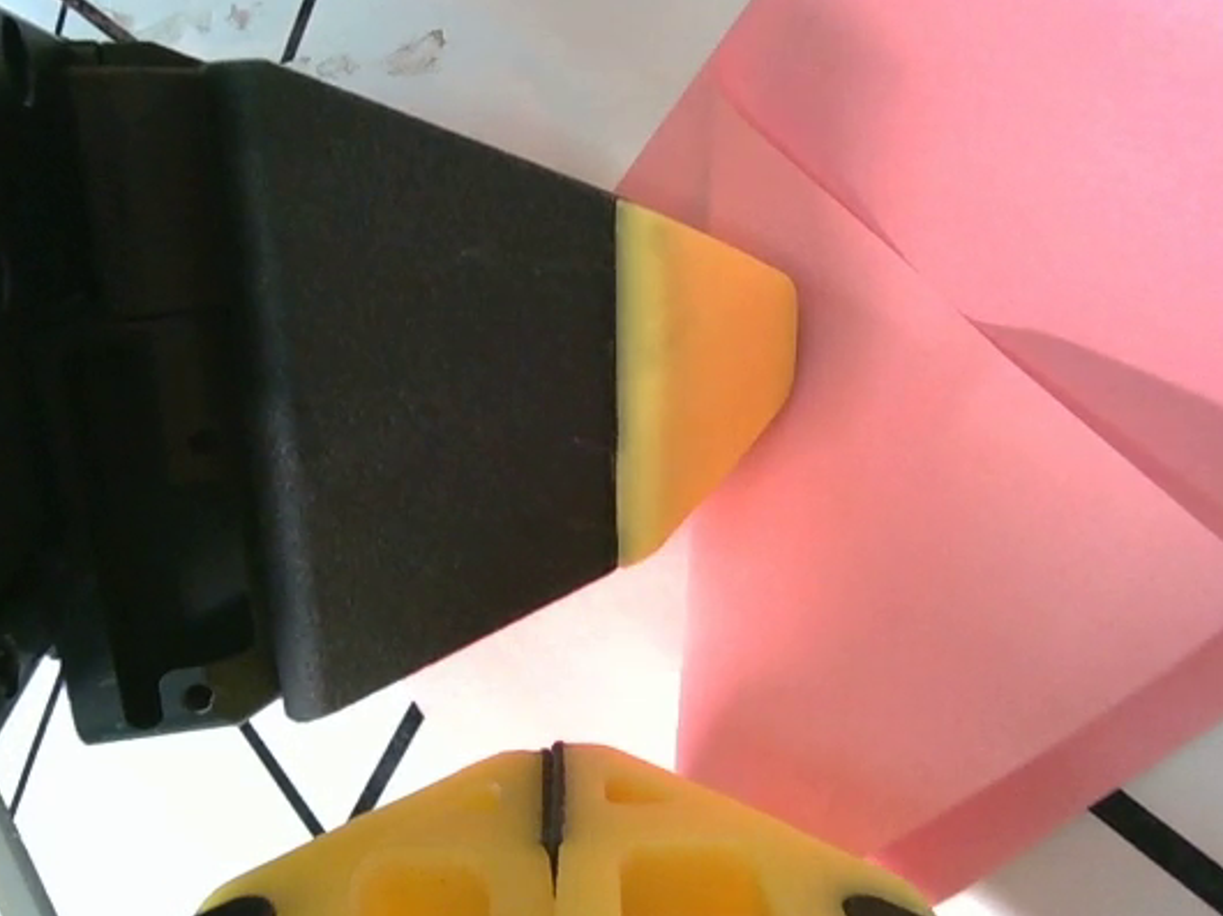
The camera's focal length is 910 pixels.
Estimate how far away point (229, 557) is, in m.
0.09
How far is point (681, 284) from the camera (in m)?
0.09
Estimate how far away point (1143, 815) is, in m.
0.09
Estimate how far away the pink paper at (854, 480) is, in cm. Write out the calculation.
Physical size ≈ 5.6 cm
Opposite edges: (686, 669), (982, 337)
Size in the image = √((982 - 686)² + (669 - 337)²) = 445 px
Depth = focal length · physical size / size in the image = 910 · 5.6 / 445 = 11.5 cm
